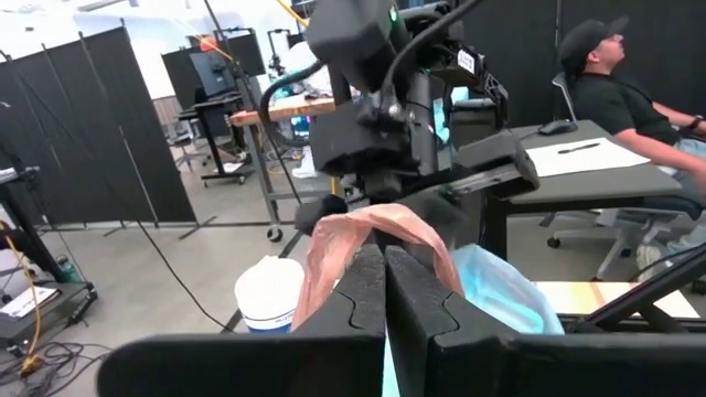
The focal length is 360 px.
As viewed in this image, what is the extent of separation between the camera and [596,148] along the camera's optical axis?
3.488 feet

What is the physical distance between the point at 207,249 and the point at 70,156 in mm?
1848

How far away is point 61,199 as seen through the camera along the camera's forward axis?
3.639m

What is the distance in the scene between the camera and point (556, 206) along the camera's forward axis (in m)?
0.854

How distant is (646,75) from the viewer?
1973mm

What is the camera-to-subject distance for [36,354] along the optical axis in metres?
2.063

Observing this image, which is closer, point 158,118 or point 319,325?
point 319,325

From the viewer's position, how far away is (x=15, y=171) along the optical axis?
2.050 metres

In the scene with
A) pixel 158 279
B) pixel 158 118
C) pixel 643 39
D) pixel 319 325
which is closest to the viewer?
pixel 319 325

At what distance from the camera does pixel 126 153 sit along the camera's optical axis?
325.9cm

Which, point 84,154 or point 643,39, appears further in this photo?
point 84,154

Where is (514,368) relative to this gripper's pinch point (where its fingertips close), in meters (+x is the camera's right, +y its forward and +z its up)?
(0.007, -0.072, 0.002)

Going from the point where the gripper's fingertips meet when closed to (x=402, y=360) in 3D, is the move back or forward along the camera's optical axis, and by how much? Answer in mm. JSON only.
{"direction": "back", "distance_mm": 29}

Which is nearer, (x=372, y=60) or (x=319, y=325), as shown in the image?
(x=319, y=325)

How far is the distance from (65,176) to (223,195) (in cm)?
150.0

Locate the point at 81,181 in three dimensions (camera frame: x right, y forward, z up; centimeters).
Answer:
(-272.2, 350.3, 20.7)

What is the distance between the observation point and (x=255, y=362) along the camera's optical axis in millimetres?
35

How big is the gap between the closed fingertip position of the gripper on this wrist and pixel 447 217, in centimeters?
13.7

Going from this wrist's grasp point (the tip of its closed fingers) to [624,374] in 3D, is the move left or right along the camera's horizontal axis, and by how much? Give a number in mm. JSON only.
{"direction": "right", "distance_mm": 17}

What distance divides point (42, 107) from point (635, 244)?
4.638m

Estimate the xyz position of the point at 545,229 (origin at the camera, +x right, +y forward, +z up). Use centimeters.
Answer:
(118.2, 221.0, -17.2)

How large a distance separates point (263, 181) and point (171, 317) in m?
1.075

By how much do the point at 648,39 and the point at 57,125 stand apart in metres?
4.556

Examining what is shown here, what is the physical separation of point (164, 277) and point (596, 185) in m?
2.713

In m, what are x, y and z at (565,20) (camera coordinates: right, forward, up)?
(1.177, 1.982, 1.021)

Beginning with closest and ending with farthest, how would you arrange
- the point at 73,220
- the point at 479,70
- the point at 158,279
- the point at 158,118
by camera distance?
the point at 479,70 < the point at 158,279 < the point at 158,118 < the point at 73,220

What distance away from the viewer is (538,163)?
1045mm
